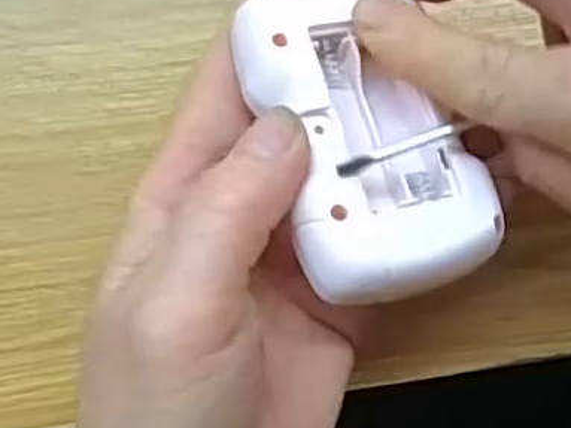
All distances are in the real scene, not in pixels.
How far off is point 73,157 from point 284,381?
0.11 metres

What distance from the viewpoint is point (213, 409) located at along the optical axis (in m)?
0.20

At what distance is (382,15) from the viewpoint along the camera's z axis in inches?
8.90

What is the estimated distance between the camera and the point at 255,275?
243 mm

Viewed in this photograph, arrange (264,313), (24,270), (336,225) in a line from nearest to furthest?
(336,225), (264,313), (24,270)

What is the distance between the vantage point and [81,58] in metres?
0.30

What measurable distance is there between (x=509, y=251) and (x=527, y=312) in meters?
0.02

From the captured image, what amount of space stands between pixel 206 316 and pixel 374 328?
93 mm

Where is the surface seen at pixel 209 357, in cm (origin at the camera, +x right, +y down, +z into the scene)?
(-1.6, 3.1, 20.0)

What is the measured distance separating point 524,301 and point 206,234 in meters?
0.12

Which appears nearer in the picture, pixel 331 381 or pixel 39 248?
pixel 331 381

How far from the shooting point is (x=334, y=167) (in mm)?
215

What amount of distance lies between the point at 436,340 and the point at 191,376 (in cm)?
10.9

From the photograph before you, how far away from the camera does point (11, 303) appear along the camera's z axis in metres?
0.30

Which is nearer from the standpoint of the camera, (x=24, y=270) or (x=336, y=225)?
(x=336, y=225)

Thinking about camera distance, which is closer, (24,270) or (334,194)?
(334,194)

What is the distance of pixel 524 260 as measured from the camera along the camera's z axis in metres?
0.27

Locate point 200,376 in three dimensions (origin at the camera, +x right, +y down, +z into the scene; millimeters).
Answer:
(-18, 35, 198)

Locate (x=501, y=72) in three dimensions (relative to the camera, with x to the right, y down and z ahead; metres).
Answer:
(0.050, -0.033, 0.202)

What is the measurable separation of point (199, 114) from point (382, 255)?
0.06 metres

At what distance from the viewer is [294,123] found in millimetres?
219

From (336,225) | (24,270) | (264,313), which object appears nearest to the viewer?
(336,225)

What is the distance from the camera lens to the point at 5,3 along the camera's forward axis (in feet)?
1.00
